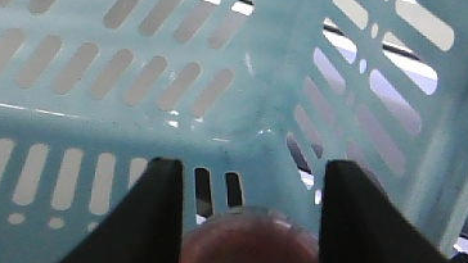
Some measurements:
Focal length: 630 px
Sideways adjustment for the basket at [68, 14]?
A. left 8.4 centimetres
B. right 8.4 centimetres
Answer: A. left 8.4 centimetres
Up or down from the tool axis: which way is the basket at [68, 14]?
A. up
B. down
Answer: B. down
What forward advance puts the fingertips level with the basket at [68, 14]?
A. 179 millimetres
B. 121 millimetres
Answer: A. 179 millimetres
